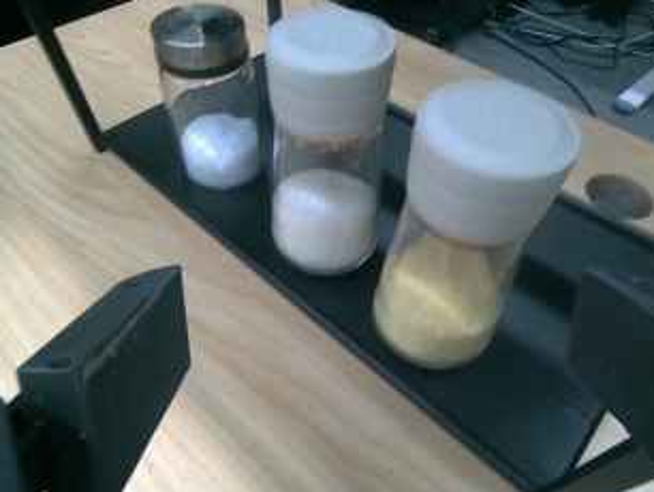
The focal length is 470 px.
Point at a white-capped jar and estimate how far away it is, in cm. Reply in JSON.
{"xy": [494, 135], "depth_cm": 15.1}
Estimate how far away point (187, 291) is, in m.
0.277
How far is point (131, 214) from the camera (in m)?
0.315
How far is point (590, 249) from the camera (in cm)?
30.4
